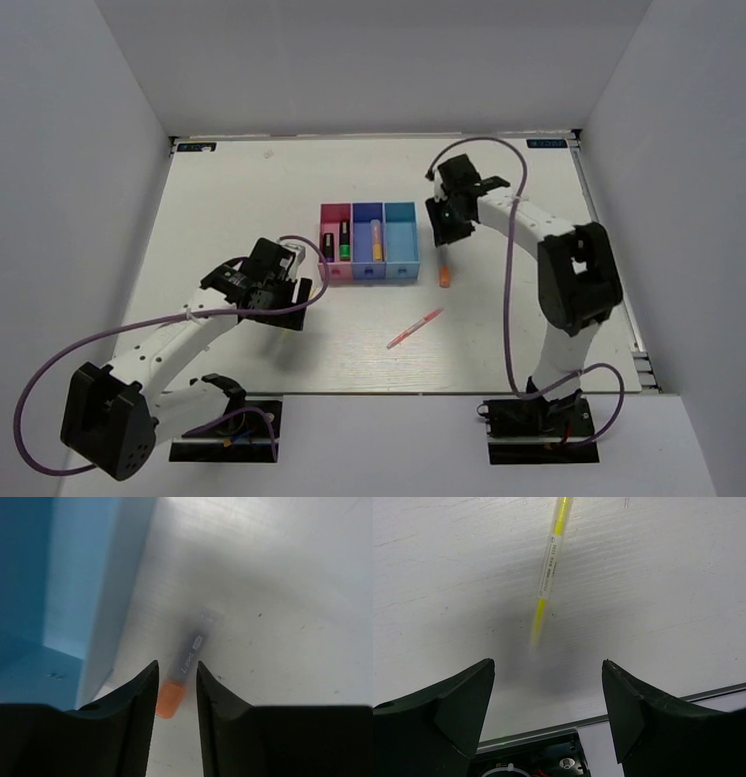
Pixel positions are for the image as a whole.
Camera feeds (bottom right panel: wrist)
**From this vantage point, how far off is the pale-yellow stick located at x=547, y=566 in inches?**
7.0 inches

